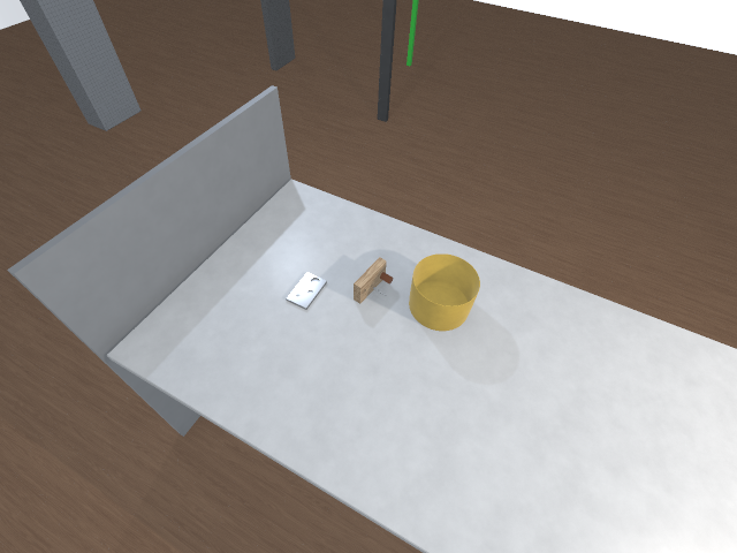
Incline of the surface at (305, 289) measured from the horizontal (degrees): 2°
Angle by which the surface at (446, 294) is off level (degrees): 0°
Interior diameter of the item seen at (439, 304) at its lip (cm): 17cm
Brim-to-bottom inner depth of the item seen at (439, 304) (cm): 12cm
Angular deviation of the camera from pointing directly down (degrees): 39°
